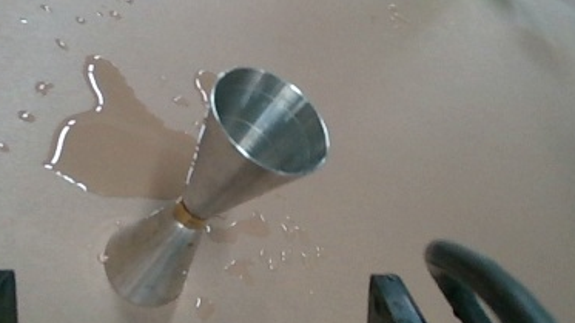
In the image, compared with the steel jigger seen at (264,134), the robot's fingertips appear lower.
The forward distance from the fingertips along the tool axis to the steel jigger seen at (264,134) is 7 cm.
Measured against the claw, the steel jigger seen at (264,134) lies right.
